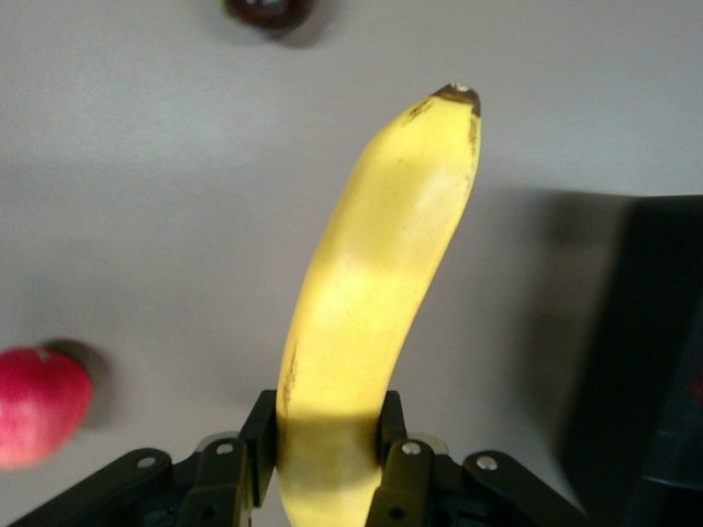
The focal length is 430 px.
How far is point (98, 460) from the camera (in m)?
0.350
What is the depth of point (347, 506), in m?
0.140
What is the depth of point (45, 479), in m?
0.355
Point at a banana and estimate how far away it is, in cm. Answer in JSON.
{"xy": [401, 205], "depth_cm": 11.4}
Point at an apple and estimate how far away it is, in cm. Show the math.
Position in the image: (45, 387)
Edge pixels: (46, 349), (46, 458)
Apparent size = 458 - 349 = 109 px
Actual size ≈ 7.3 cm
Distance = focal length * actual size / apparent size = 430 * 7.3 / 109 = 28.8 cm
